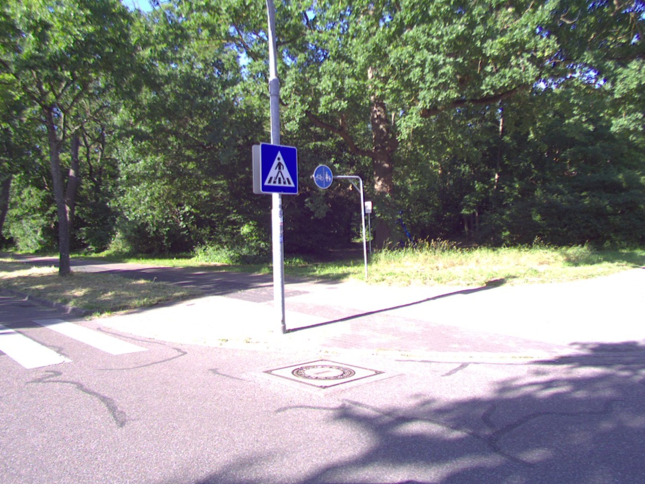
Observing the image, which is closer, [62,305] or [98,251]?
[62,305]

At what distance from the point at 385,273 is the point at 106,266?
14.9 metres

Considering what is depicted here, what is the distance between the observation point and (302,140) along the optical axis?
2250 cm

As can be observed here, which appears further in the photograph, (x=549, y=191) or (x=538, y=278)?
(x=549, y=191)

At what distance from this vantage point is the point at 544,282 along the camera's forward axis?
12061 millimetres

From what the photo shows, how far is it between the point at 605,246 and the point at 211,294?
72.0 ft

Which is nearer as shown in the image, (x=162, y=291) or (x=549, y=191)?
(x=162, y=291)

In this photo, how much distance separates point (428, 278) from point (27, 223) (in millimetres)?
37747

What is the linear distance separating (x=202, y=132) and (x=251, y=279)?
7.69 metres

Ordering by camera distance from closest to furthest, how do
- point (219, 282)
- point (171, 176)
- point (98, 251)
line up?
point (219, 282)
point (171, 176)
point (98, 251)

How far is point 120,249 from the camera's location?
101 feet

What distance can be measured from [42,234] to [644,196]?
41506mm

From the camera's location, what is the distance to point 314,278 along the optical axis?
14.2m

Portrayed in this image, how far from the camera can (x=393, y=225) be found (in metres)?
20.5

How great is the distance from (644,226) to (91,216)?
1401 inches

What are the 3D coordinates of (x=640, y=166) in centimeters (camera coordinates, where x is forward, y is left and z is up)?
(3006, -1998, 464)

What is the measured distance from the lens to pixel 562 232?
2490cm

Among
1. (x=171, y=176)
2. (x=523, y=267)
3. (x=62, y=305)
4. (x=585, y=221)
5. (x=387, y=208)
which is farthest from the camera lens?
(x=585, y=221)

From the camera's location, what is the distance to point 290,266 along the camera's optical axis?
18.9 m

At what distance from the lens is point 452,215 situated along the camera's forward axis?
3980 centimetres

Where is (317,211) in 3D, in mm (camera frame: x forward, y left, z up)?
(17586, 190, 1098)

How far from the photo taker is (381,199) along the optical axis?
20.3 m

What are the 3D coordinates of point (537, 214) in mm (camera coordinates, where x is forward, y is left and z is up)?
(25436, -11459, 1469)
